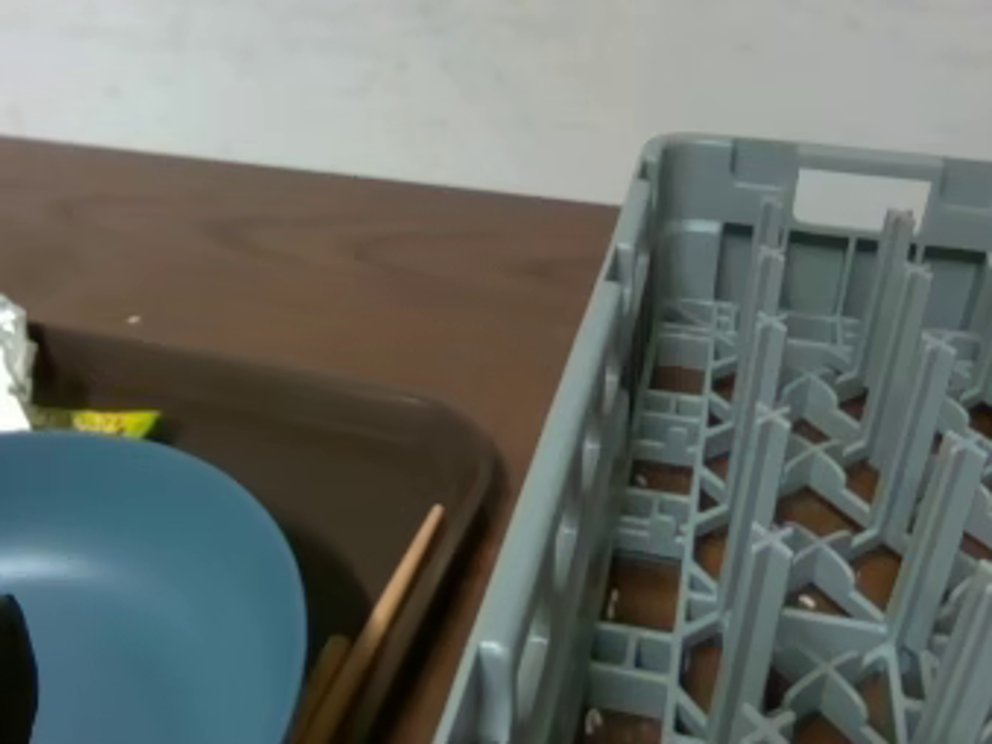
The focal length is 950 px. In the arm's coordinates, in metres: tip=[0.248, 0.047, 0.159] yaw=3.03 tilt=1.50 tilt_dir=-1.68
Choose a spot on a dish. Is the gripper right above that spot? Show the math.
Dish: at (45, 581)
Where the gripper would land: below the picture
Gap right in the picture ≈ -0.162 m
Gap up in the picture ≈ 0.166 m
Picture right, in the arm's axes = (cos(yaw), sin(yaw)) = (cos(3.03), sin(3.03)) = (-0.994, 0.111)
Picture up, in the arm's axes = (-sin(yaw), cos(yaw)) = (-0.111, -0.994)
Move = gap right * picture right + gap up * picture up = -0.162 * (-0.994, 0.111) + 0.166 * (-0.111, -0.994) = (0.143, -0.183) m
New position = tip + move = (0.248, 0.047) + (0.143, -0.183) = (0.391, -0.136) m
Length of the move = sqrt(0.143^2 + (-0.183)^2) = 0.232 m
Lined up (within 0.02 m)? 0.232 >= 0.02, so no
